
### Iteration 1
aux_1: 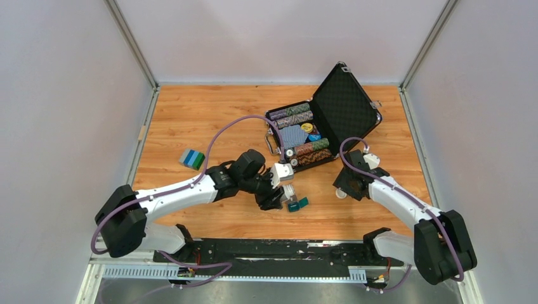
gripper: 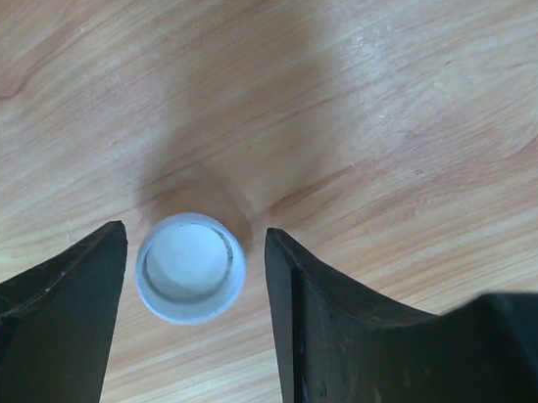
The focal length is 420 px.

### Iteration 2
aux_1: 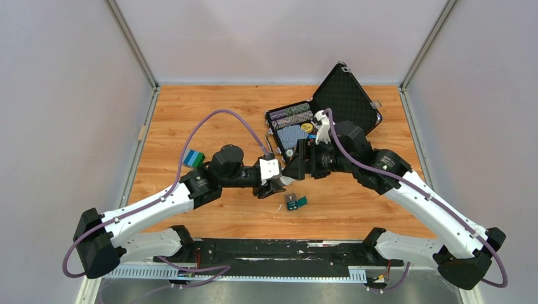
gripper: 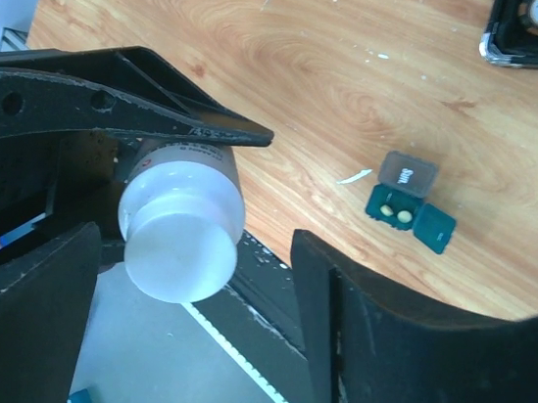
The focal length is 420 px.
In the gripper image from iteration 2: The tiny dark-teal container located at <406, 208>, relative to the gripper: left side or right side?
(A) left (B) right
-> B
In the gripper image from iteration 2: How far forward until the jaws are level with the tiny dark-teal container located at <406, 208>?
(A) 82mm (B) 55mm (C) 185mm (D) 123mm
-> D
